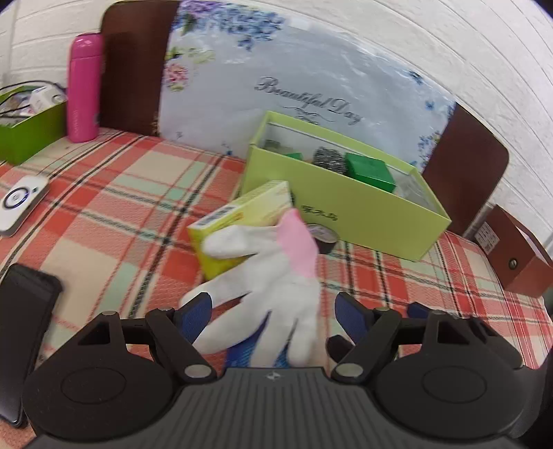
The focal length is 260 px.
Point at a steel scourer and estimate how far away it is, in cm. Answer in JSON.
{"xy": [328, 158], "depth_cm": 31.0}
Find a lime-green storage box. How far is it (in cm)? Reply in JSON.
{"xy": [346, 210], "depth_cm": 29.2}
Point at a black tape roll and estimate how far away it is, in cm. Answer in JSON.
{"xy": [325, 238], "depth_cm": 29.0}
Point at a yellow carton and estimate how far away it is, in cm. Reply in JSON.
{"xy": [242, 220], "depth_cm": 21.5}
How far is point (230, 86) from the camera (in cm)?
34.4
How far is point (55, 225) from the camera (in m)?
0.202
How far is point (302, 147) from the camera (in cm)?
39.9
